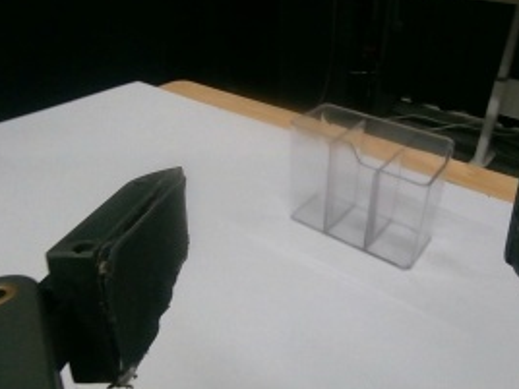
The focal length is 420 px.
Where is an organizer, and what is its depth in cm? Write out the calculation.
Position in the image: (366, 208)
Edges: (344, 241), (379, 118)
Size in the image = √((379 - 344)² + (241 - 118)²) = 128 px
Actual size ≈ 11.5 cm
Depth = focal length × actual size / size in the image = 420 × 11.5 / 128 = 37.7 cm
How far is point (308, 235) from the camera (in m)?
0.395
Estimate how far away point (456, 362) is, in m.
0.283
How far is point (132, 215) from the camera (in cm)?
7.3
